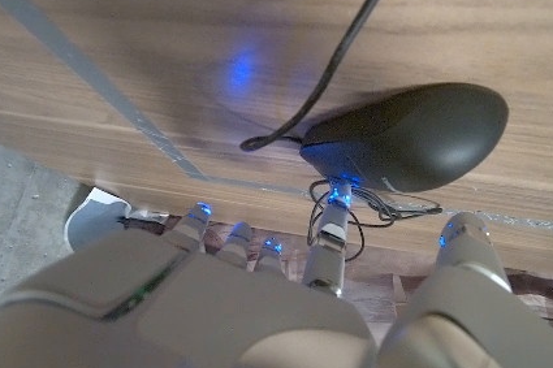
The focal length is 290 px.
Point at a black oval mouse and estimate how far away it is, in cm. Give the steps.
Position in the image: (407, 142)
Opposite edges: (392, 96), (423, 190)
Apparent span = √((423 - 392)² + (190 - 96)²) = 99 px
Real span ≈ 4.8 cm
Depth = focal length · real span / apparent span = 290 · 4.8 / 99 = 14.1 cm
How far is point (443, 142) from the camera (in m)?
0.13
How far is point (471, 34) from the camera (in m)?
0.10
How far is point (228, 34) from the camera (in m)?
0.12
